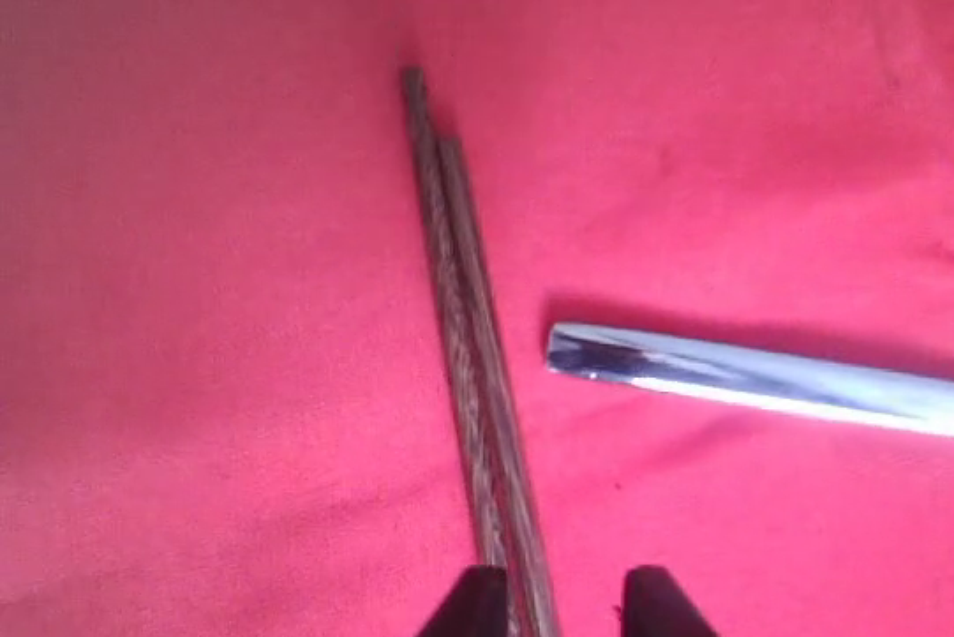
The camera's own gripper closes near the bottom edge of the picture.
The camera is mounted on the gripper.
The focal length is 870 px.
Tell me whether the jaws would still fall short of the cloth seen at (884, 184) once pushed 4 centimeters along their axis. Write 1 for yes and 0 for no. 1
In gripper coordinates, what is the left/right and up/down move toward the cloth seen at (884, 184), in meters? 0.058 meters to the right and 0.053 meters up
